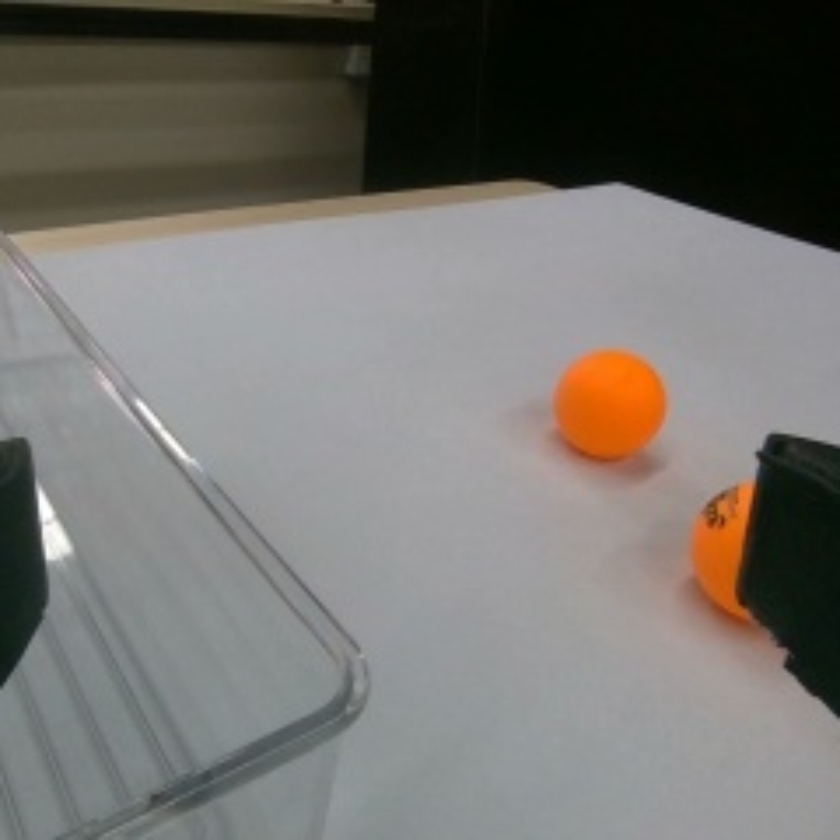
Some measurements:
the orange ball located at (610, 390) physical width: 1.5 in
